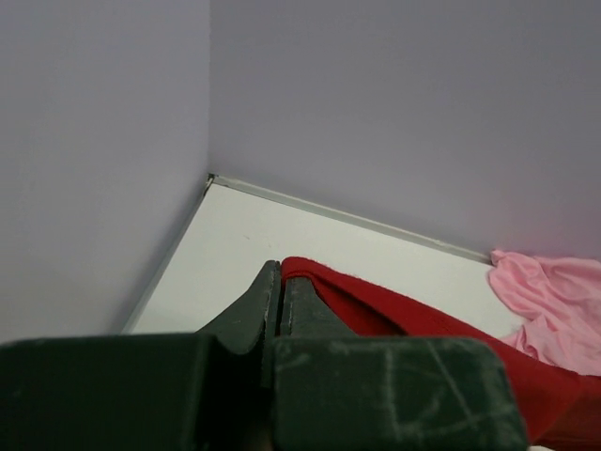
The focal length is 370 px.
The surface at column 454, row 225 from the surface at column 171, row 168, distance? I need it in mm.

around 664 millimeters

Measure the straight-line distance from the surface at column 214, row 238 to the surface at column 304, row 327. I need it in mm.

around 744 millimeters

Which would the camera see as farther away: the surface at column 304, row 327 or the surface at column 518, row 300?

the surface at column 518, row 300

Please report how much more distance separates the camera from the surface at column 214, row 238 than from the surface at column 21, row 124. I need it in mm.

around 480 millimeters

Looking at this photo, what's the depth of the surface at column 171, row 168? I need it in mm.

around 694 millimeters

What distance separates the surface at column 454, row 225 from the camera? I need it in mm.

around 902 millimeters

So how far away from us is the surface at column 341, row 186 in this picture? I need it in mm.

around 883 millimeters

